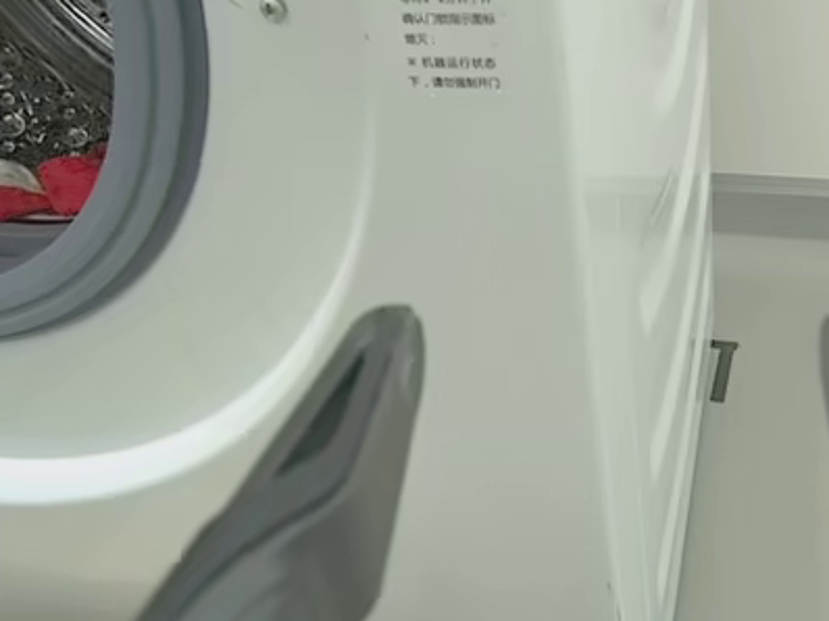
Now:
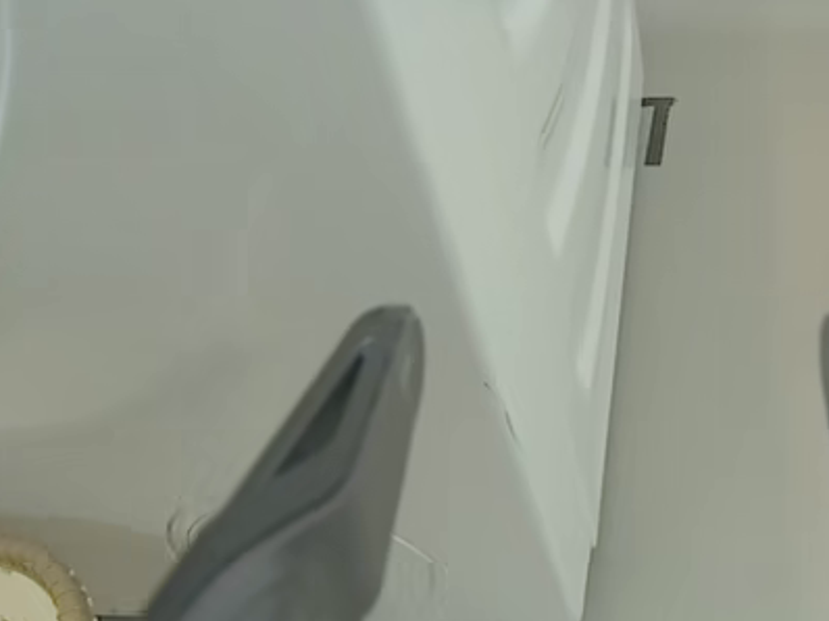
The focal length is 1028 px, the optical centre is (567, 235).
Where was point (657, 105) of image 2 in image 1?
[723, 348]
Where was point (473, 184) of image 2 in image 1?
[621, 434]
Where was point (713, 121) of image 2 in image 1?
[771, 367]
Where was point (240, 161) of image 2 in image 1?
[467, 405]
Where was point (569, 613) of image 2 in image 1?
out of view
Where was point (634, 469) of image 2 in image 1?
out of view
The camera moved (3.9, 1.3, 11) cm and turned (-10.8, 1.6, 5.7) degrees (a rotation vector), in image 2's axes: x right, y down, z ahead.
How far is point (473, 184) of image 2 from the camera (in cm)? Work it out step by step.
Same point in image 1: (621, 434)
Lens distortion: small
Without the rotation = (621, 434) rotated by (10.8, -1.6, -5.7) degrees = (601, 233)
Parallax in x = 601 - 473 = 128 px
Pixels from centre = 601 - 567 = 34 px
Depth = (focal length * move right - pixels from centre * move ahead) / parallax = (1028 * 3.9 - 34 * 11) / 128 = (4009.2 - 374) / 128 = 3635.2 / 128 = 28.4 cm
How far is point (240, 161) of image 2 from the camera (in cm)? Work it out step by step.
Same point in image 1: (467, 405)
Lens distortion: small
Without the rotation = (467, 405) rotated by (10.8, -1.6, -5.7) degrees = (447, 221)
Parallax in x = 447 - 240 = 207 px
Pixels from centre = 447 - 567 = -120 px
Depth = (focal length * move right - pixels from centre * move ahead) / parallax = (1028 * 3.9 - (-120) * 11) / 207 = (4009.2 - (-1320)) / 207 = 5329.2 / 207 = 25.7 cm
